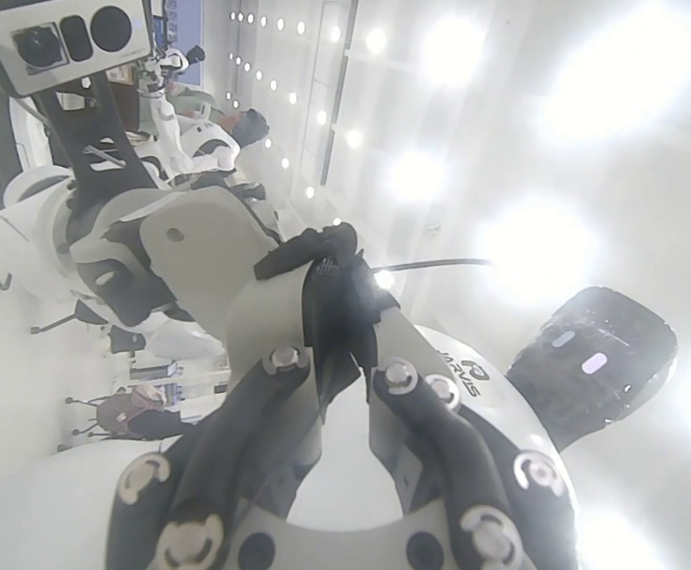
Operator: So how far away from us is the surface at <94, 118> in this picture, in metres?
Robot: around 0.213m
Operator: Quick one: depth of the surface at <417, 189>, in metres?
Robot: around 5.049m
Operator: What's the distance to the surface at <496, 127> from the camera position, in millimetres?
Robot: around 4157mm
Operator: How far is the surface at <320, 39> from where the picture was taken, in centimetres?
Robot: around 612.8cm
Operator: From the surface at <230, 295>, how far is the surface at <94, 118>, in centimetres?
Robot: around 15.0cm
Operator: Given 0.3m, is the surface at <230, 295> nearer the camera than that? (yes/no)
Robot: yes
